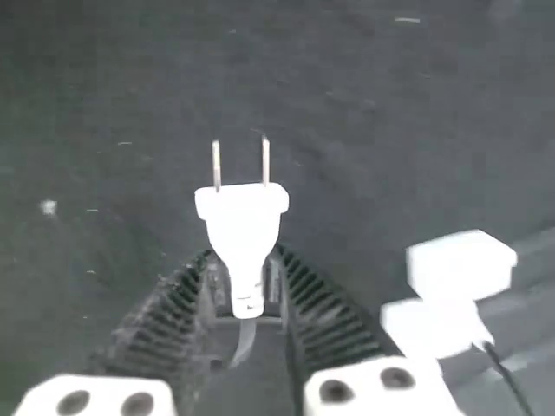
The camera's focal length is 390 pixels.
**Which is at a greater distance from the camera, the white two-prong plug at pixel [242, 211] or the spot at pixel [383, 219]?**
the spot at pixel [383, 219]

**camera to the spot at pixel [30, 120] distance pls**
about 16.1 centimetres

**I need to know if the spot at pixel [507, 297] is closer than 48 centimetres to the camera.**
yes

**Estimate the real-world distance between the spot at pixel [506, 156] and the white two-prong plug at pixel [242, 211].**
about 17.5 centimetres

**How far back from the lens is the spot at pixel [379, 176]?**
about 20.8 centimetres

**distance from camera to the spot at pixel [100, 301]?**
about 20.0 centimetres

